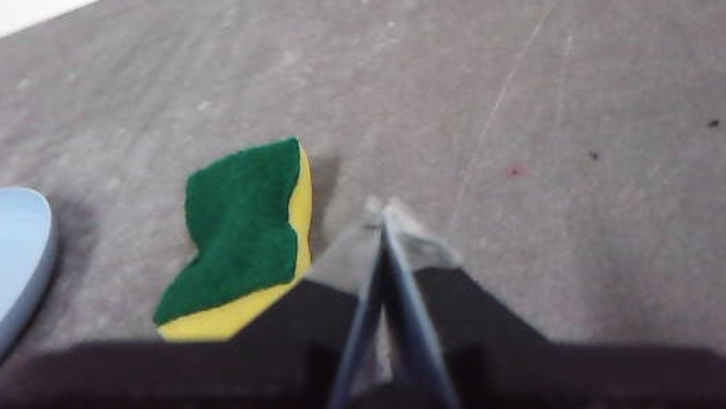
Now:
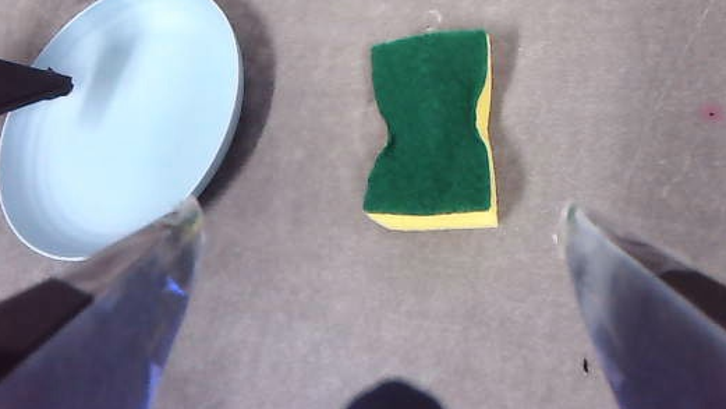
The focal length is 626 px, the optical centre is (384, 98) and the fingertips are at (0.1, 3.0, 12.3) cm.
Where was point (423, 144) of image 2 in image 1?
[227, 238]
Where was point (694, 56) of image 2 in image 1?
[492, 136]
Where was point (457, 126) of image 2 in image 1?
[266, 217]
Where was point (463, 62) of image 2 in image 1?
[274, 164]
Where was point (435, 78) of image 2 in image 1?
[245, 181]
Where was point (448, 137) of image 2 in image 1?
[253, 224]
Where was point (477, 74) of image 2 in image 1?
[288, 172]
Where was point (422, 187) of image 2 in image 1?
[220, 275]
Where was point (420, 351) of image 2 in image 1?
out of view
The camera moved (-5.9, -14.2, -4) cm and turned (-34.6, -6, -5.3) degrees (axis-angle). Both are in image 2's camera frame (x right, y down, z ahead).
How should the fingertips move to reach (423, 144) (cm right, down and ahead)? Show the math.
Same point in image 1: (227, 238)
Lens distortion: small
Without the rotation = (227, 238) rotated by (34.6, 6, 5.3) degrees = (296, -167)
Disparity in y = -167 − 144 = -311 px
Pixels from centre = -167 − 98 = -265 px
Depth = (focal length × move down − pixels from centre × move ahead) / disparity = (626 × (-14.2) − (-265) × (-4)) / (-311) = (-8889.2 − 1060) / (-311) = -9949.2 / (-311) = 32.0 cm
Right of the camera = (x − centre x) × depth / focal length = (423 − 384) × 32.0 / 626 = 2.0 cm
Down from the camera = (y − centre y) × depth / focal length = (144 − 98) × 32.0 / 626 = 2.4 cm
From the fingertips = (right, down, depth) − fingertips = (2.0, 2.4, 32.0) − (0.1, 3.0, 12.3) = (1.9, -0.6, 19.7) cm
If I closed now, would that point be between the fingertips? no
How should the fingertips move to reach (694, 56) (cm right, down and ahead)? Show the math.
Same point in image 1: (492, 136)
Lens distortion: small
Without the rotation = (492, 136) rotated by (34.6, 6, 5.3) degrees = (602, -268)
Disparity in y = -268 − 56 = -324 px
Pixels from centre = -268 − 98 = -366 px
Depth = (focal length × move down − pixels from centre × move ahead) / disparity = (626 × (-14.2) − (-366) × (-4)) / (-324) = (-8889.2 − 1464) / (-324) = -10353.2 / (-324) = 32.0 cm
Right of the camera = (x − centre x) × depth / focal length = (694 − 384) × 32.0 / 626 = 15.8 cm
Down from the camera = (y − centre y) × depth / focal length = (56 − 98) × 32.0 / 626 = -2.1 cm
From the fingertips = (right, down, depth) − fingertips = (15.8, -2.1, 32.0) − (0.1, 3.0, 12.3) = (15.7, -5.1, 19.7) cm
If I closed now, would that point be between the fingertips? no
